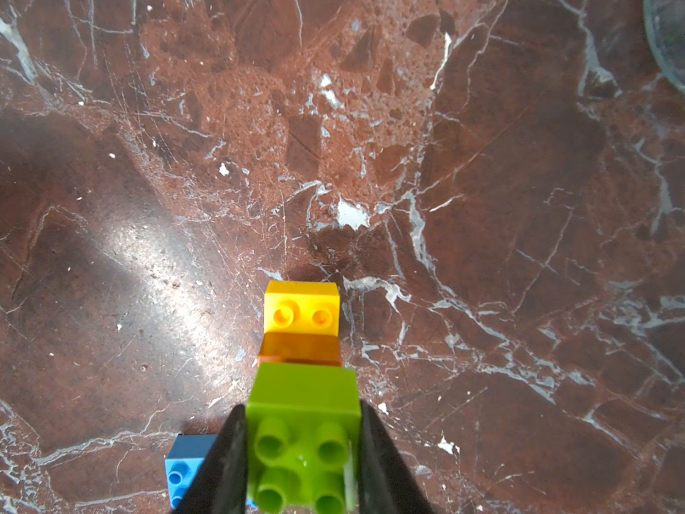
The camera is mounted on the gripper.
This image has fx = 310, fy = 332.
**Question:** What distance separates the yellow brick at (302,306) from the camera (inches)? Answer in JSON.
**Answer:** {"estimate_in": 5.2}

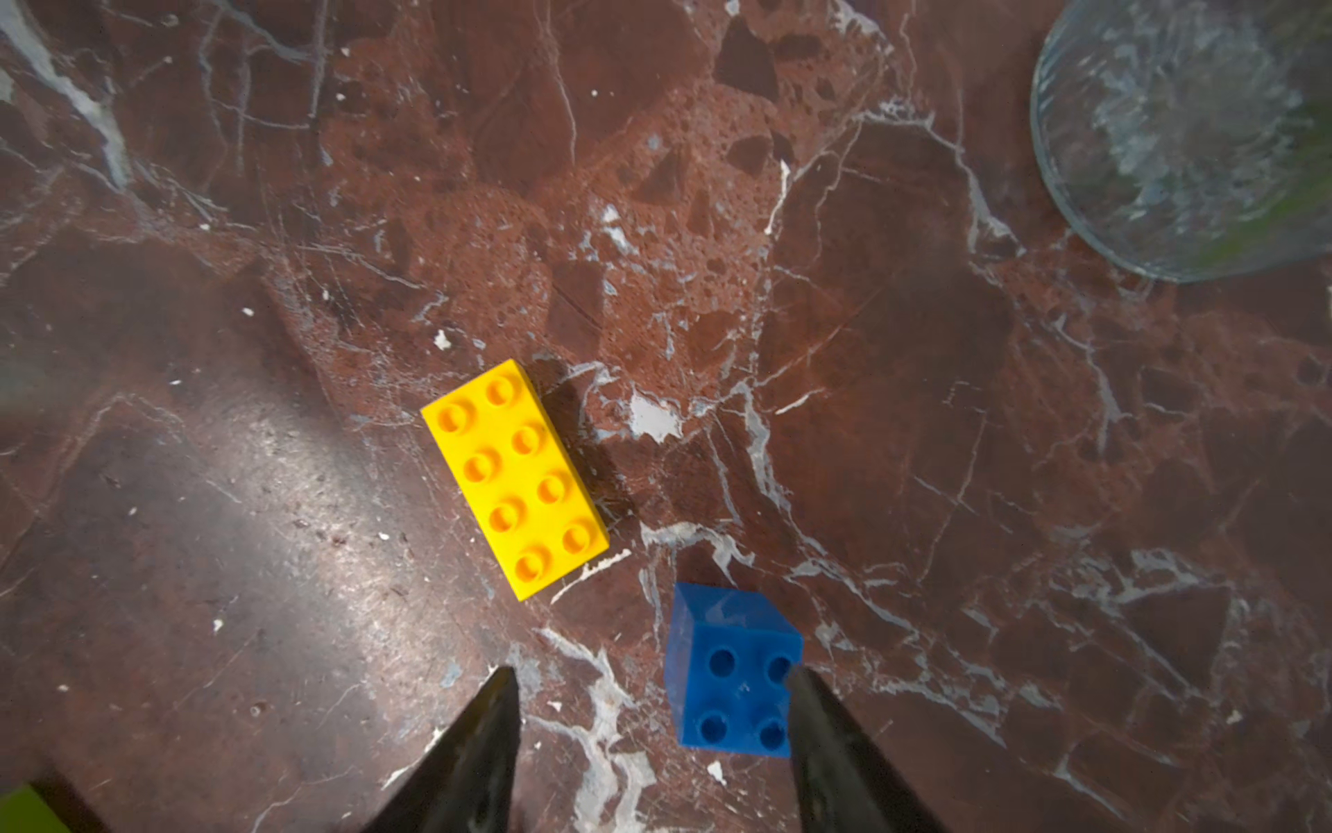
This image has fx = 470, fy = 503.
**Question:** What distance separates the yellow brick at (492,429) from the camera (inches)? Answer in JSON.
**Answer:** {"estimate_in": 5.8}

